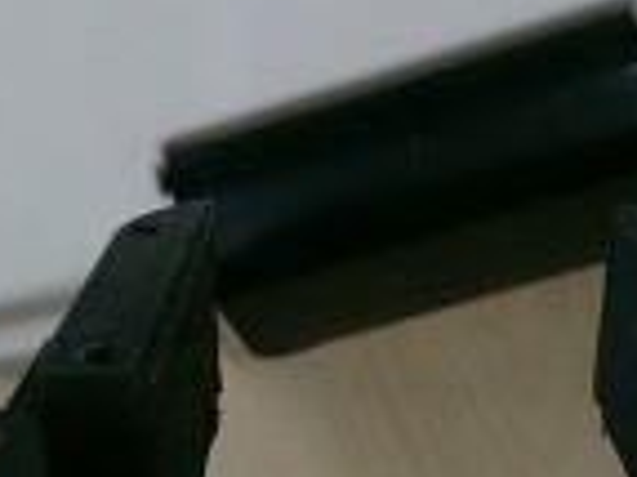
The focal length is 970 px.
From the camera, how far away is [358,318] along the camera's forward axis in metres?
0.150

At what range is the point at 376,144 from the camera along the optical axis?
12.9 cm

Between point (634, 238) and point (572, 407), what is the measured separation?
6.97 inches

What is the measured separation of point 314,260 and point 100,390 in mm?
63

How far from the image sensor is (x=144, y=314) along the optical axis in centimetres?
8.1

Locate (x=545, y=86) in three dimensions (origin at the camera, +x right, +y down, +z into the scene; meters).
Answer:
(0.030, -0.020, 0.128)

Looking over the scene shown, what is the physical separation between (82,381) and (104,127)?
0.072 m

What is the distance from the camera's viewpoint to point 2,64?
142 millimetres

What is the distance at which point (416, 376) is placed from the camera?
0.885 feet

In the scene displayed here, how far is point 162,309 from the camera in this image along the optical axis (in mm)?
83

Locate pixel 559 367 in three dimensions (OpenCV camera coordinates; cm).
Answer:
(6.5, 3.5, 26.4)

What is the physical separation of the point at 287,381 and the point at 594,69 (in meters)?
0.167

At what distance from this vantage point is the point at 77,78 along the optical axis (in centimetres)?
14.0

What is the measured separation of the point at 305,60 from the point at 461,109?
23mm

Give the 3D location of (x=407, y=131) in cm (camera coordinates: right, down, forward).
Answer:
(1.2, -1.4, 12.9)

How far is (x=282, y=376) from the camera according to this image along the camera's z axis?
0.276 metres

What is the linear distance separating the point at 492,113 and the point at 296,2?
33 millimetres

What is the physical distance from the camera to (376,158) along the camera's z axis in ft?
0.424
